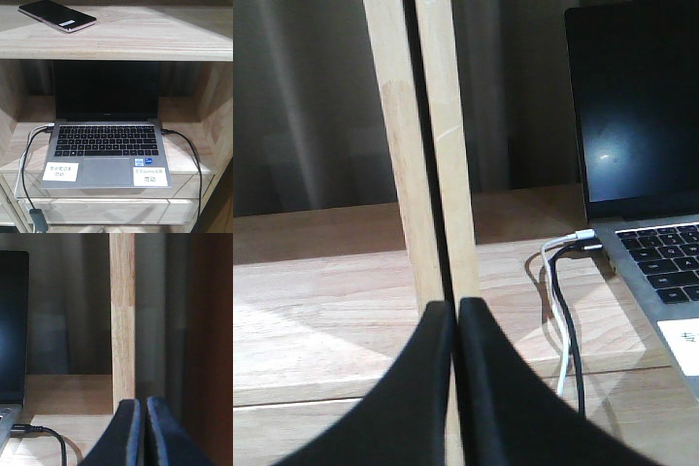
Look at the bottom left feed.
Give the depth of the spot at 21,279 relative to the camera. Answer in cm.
Its depth is about 52.5 centimeters.
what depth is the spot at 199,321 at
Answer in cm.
Somewhere near 67.5 centimeters.
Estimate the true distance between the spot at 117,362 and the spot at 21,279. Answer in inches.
About 11.4 inches.
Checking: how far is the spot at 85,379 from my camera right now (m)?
Close to 0.613 meters.
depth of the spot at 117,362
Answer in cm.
29.1 centimeters, roughly.
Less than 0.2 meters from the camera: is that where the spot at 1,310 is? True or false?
false
